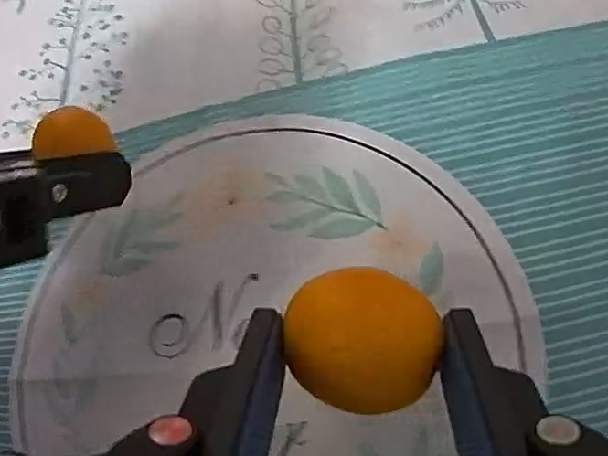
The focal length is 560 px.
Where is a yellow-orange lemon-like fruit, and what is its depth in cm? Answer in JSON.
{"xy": [361, 334], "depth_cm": 10.8}
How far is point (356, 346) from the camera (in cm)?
10.7
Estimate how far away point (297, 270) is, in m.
0.189
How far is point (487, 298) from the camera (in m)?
0.171
